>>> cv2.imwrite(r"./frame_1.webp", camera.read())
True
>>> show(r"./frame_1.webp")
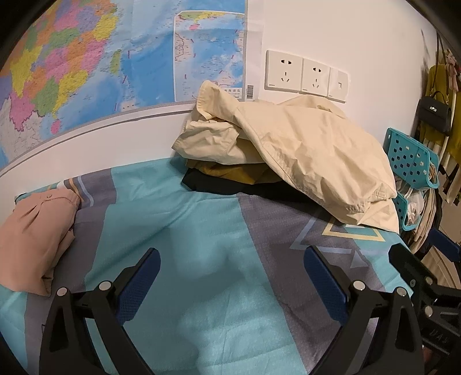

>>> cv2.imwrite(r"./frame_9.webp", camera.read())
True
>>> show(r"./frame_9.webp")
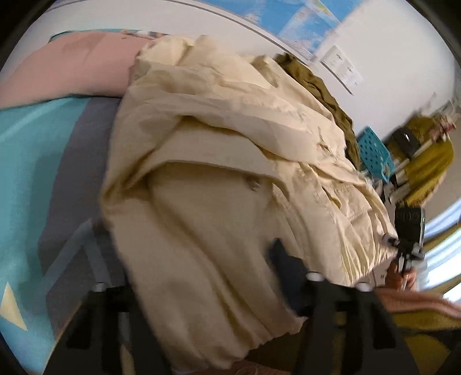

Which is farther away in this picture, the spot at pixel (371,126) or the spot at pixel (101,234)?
spot at pixel (371,126)
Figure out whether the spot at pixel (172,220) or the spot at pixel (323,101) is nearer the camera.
spot at pixel (172,220)
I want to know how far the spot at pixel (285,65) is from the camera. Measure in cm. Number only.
36.5
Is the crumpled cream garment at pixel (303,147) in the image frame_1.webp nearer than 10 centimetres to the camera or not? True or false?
False.
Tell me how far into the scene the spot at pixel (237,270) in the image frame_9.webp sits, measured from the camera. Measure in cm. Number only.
8.5
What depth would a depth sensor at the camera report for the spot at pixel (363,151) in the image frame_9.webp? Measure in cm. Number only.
77.4
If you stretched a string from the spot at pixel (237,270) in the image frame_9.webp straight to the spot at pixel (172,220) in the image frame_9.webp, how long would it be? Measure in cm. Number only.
4.2
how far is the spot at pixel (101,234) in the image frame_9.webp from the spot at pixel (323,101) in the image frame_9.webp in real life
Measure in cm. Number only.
57.3
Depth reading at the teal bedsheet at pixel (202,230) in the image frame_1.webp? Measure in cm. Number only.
26.7
